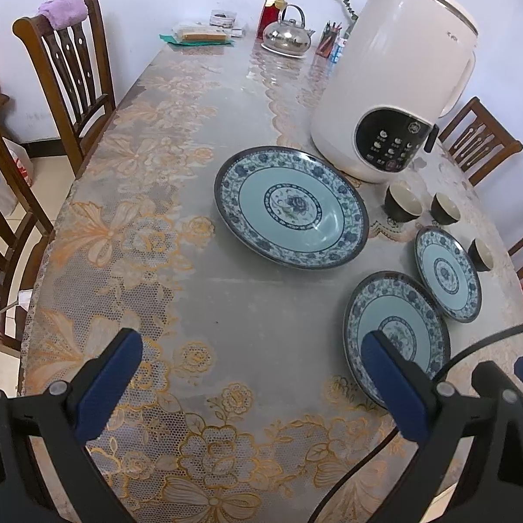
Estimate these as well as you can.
To end up at the smaller plate at <446, 269>, does the white rice cooker have to move farther from the camera or closer to it?
farther
The blue-patterned plate at <286, 204> stays put; if you carried the white rice cooker there, would you move it right or left across the image?
left
Which horizontal direction does the blue-patterned plate at <286, 204> take toward the smaller plate at <446, 269> in this image, right or left?
right
